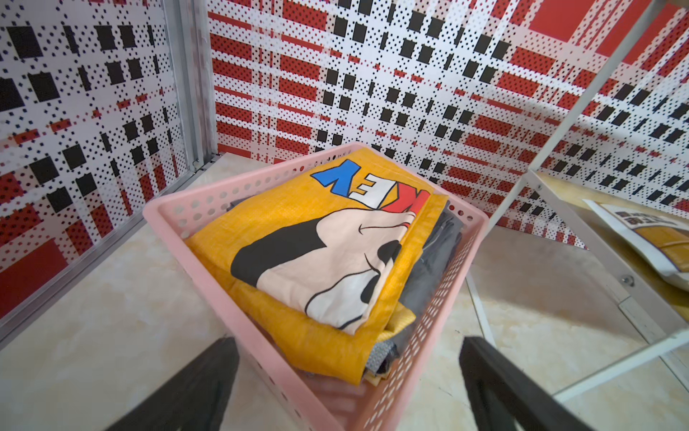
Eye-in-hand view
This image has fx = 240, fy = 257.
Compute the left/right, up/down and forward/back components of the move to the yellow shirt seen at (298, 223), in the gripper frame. Left: 2.1 inches / down: 1.6 inches / forward: 6.6 inches
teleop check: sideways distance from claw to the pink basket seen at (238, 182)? Left: 5.0 inches
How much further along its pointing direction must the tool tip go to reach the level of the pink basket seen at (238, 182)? Approx. 7.9 inches
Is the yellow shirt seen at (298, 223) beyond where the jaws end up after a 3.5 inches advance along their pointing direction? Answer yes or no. Yes
